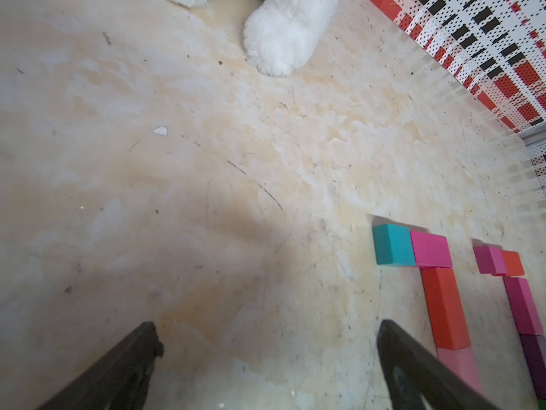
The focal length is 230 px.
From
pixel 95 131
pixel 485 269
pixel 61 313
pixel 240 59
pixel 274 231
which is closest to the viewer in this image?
pixel 61 313

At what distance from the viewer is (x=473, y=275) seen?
269 millimetres

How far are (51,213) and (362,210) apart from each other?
202 mm

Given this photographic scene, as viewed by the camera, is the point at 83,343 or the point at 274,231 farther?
the point at 274,231

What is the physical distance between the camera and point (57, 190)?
99 millimetres

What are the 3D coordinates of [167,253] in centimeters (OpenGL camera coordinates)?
(-5.3, -2.3, -11.4)

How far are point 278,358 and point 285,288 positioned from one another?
35 millimetres

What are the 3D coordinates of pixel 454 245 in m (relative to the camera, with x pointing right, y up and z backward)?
(0.205, -0.043, -0.267)

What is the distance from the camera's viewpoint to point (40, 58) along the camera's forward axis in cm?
10.8

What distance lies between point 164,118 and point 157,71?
0.101ft

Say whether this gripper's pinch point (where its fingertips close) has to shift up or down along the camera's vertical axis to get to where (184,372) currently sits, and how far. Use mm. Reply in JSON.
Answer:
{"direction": "down", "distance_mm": 23}

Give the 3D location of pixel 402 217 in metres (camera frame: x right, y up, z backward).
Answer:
(0.125, -0.012, -0.229)

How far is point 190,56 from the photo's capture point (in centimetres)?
15.3

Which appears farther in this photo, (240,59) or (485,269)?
(485,269)

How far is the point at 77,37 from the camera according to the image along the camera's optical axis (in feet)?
0.392

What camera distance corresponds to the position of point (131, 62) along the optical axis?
5.18 inches

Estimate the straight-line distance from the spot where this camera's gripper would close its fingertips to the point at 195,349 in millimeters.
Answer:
40

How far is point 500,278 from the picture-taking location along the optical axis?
0.998 ft

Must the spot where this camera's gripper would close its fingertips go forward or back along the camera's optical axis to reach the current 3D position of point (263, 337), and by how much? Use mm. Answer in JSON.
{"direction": "forward", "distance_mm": 32}

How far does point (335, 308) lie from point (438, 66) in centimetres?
47.4

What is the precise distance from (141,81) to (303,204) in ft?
0.411

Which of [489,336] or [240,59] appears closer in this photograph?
[240,59]

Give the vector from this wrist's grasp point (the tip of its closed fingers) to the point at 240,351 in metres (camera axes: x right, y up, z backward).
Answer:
(-0.014, -0.022, -0.024)

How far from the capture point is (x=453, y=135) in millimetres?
361

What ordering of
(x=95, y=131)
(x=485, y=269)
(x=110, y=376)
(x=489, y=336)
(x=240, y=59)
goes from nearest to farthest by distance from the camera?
(x=110, y=376) < (x=95, y=131) < (x=240, y=59) < (x=489, y=336) < (x=485, y=269)

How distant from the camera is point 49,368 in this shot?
84mm
